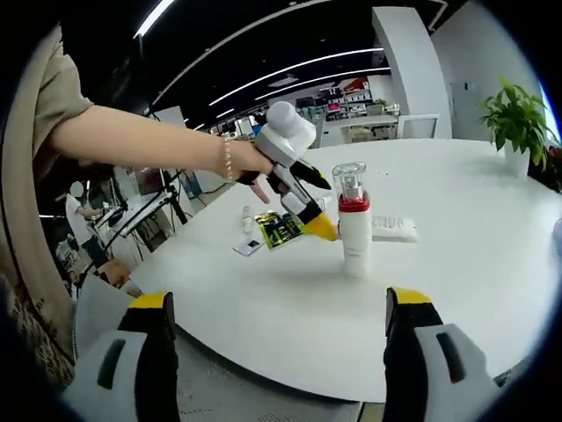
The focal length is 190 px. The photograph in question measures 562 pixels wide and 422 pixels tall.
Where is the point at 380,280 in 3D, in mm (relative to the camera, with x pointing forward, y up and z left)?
(232, -102, -147)

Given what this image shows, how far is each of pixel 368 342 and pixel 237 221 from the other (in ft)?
1.551

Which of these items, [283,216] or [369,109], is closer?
[283,216]

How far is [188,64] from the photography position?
2243mm

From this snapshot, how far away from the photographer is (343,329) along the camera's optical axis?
0.616ft

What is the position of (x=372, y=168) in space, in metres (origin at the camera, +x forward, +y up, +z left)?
(0.604, 0.155, -0.332)

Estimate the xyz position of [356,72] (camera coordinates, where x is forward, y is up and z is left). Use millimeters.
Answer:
(4167, 4262, -2334)

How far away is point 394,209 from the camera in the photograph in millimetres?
363

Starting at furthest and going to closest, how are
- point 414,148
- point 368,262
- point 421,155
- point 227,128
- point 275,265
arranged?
point 227,128
point 414,148
point 421,155
point 275,265
point 368,262

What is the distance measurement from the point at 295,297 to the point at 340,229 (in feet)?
0.406

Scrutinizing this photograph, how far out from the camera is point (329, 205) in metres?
0.469

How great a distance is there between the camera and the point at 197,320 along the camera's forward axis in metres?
0.255

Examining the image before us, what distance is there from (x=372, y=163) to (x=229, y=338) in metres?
0.721

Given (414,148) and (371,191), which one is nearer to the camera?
(371,191)

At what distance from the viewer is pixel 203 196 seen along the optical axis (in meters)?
3.678

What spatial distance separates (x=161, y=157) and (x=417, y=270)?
0.393 m

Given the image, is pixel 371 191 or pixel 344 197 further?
pixel 371 191

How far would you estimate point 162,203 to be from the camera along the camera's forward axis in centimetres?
58.9

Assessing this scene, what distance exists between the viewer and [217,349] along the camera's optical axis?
0.652 feet

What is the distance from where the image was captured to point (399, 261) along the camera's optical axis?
245 mm

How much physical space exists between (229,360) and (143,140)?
304 millimetres

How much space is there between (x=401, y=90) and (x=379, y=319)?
2816 millimetres

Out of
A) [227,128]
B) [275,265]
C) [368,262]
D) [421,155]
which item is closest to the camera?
[368,262]
